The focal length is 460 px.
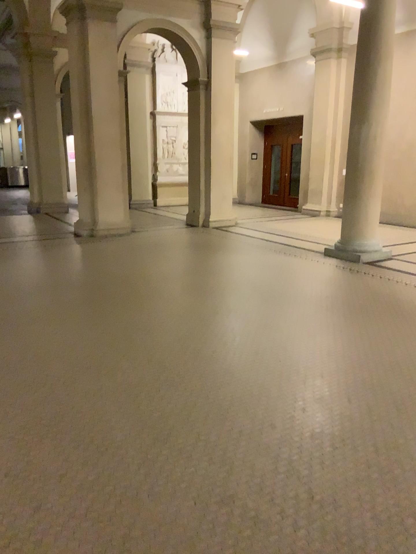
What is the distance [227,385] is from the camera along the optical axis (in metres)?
3.12

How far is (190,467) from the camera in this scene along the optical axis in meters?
2.29

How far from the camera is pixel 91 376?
10.6ft

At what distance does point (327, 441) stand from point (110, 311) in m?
2.63

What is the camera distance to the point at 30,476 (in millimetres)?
2217

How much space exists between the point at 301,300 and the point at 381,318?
835 millimetres

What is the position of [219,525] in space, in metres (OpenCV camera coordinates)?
(0.05, 1.07, 1.93)

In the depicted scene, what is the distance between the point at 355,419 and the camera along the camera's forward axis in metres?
2.71

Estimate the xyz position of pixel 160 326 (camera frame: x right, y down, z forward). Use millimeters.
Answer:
(-422, 505, 4160)

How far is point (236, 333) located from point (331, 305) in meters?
1.29

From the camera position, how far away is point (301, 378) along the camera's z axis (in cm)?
321

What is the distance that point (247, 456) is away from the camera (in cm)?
238

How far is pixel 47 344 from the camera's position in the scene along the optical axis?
3.78 metres

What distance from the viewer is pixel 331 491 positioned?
2.13 m

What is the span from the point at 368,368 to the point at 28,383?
7.91 feet

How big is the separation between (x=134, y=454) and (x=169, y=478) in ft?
0.87

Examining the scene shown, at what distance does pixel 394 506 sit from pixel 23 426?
6.46 feet

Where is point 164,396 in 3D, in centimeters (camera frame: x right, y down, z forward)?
(-27, 81, 298)
